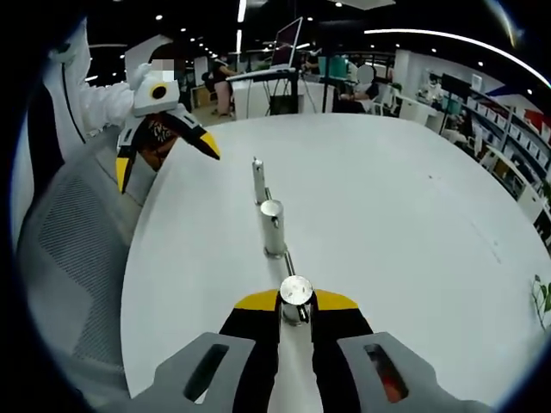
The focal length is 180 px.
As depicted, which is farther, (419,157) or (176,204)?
(419,157)

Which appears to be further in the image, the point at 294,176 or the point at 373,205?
the point at 294,176

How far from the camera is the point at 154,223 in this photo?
0.224m

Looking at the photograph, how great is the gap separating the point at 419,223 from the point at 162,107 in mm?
426

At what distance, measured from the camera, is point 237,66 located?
3.637 metres

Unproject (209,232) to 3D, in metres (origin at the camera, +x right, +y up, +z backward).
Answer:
(-0.095, -0.027, -0.213)

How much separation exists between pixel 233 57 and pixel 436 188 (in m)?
5.318

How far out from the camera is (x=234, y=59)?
3471mm

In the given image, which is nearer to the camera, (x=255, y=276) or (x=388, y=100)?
(x=255, y=276)

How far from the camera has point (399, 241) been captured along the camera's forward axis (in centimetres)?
20.0

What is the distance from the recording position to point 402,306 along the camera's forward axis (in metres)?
0.140

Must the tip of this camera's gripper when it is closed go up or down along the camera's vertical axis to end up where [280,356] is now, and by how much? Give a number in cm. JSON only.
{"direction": "down", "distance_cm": 5.7}

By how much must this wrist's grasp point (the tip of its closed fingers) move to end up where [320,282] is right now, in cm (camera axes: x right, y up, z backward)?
(3.0, -0.8, -4.2)

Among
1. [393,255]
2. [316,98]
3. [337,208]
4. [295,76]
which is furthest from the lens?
[316,98]

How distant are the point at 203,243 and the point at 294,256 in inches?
4.23

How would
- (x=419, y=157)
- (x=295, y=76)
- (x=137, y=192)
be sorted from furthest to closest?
(x=295, y=76) → (x=419, y=157) → (x=137, y=192)

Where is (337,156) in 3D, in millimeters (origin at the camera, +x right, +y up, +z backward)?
(107, 114, -358)

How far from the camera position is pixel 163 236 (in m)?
0.206

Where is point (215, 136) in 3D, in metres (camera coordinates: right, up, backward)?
(-0.199, 0.211, -0.462)

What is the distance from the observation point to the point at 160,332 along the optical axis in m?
0.117

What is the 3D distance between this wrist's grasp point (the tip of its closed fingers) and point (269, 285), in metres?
0.046

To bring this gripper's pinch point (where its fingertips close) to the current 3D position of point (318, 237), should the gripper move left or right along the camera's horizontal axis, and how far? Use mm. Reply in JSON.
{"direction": "right", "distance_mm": 33}

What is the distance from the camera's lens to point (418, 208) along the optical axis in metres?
0.244

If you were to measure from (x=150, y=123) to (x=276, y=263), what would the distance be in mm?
291

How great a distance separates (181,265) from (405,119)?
139.22 inches

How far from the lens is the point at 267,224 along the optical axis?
158mm

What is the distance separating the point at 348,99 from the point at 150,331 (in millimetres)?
2572
